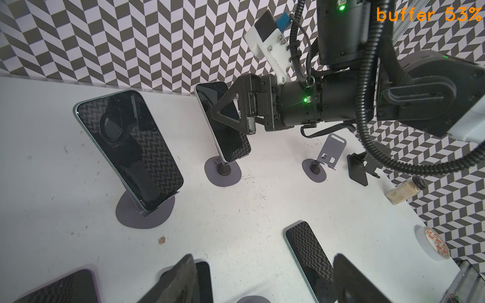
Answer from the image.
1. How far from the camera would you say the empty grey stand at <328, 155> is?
~47.7 cm
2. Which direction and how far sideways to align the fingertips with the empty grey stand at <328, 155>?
right: 19.1 cm
